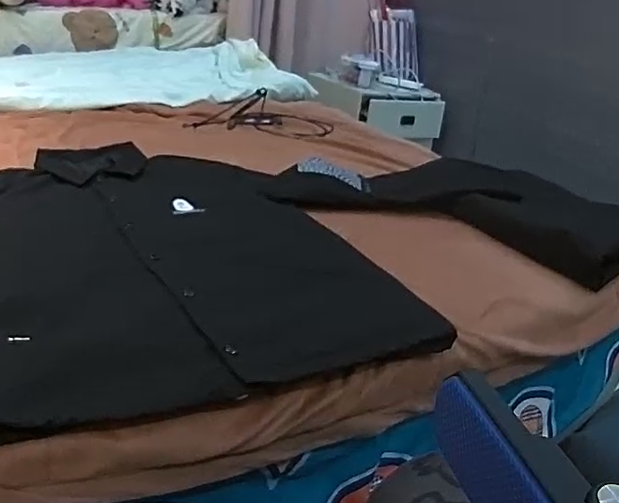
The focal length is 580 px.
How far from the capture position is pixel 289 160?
1094 millimetres

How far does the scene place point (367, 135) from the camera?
1340 mm

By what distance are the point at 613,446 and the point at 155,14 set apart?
1.980 meters

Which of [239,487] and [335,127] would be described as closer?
[239,487]

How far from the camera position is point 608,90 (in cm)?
165.6

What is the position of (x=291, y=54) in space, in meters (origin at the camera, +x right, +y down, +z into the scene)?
(-0.053, -0.760, 2.156)

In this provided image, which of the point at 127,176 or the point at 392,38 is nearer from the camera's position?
the point at 127,176

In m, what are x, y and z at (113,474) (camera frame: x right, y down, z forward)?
(-0.140, 0.171, 0.394)

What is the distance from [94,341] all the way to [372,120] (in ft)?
5.606

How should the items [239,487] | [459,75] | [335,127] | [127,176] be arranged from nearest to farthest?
[239,487] → [127,176] → [335,127] → [459,75]

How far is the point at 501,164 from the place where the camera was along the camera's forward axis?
206.2 cm

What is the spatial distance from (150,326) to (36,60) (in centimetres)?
138.8

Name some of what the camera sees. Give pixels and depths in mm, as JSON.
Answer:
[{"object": "jacket", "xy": [148, 295], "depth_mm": 552}]

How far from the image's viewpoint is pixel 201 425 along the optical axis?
42.2 centimetres

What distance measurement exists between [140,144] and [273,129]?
1.088 feet

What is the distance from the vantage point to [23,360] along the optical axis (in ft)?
1.366

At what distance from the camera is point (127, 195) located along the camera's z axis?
77.7 cm

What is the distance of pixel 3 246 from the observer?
586 mm
